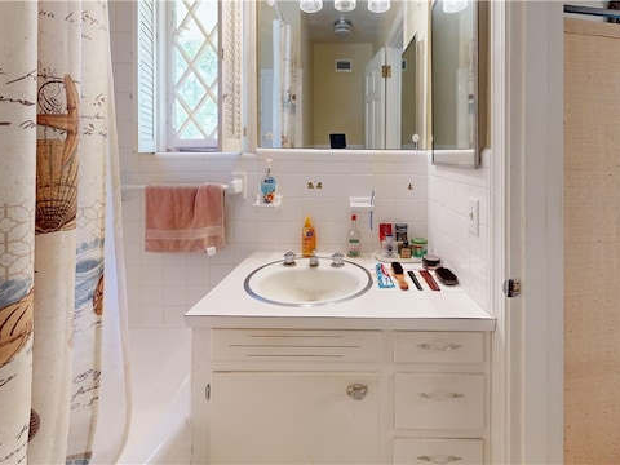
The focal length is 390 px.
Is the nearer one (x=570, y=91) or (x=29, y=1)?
(x=29, y=1)

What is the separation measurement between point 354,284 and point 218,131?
2.53 feet

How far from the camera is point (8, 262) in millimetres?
403

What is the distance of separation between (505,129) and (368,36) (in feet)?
3.63

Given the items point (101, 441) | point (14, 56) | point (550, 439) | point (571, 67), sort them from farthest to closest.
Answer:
point (571, 67)
point (550, 439)
point (101, 441)
point (14, 56)

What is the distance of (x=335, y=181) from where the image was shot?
1.68m

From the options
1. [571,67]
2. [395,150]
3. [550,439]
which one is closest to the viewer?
[550,439]

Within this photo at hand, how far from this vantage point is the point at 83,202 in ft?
1.70

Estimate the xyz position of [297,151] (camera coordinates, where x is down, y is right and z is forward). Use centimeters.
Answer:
(-35, -5, 169)

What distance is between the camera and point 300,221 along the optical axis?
67.0 inches

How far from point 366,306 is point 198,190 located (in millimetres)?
922

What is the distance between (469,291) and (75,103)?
40.0 inches

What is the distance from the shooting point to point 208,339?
102 cm

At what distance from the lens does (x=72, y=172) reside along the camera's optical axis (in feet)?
1.58

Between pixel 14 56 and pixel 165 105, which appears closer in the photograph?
pixel 14 56

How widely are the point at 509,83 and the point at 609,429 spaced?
1165 mm

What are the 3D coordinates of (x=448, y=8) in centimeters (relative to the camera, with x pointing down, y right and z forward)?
(-74, 46, 123)

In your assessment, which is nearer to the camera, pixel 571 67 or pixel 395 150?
pixel 571 67

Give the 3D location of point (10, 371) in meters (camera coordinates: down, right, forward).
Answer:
(0.14, -0.29, 0.41)

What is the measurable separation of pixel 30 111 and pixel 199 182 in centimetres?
132

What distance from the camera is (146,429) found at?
1.29 m

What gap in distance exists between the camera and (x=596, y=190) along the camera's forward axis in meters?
1.11

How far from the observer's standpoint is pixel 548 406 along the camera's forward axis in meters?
0.84
